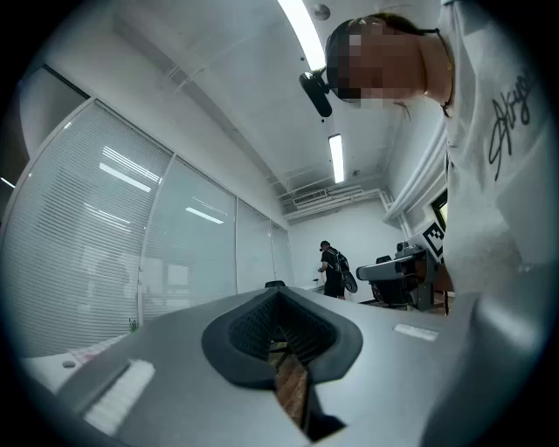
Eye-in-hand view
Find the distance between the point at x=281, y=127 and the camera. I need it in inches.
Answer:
78.2
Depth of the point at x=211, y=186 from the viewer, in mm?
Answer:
1561
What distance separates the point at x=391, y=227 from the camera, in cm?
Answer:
295.2
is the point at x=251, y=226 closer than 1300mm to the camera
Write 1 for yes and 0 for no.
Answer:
0
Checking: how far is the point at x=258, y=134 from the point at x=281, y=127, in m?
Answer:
0.421
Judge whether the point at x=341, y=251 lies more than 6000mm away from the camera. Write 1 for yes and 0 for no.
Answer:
0
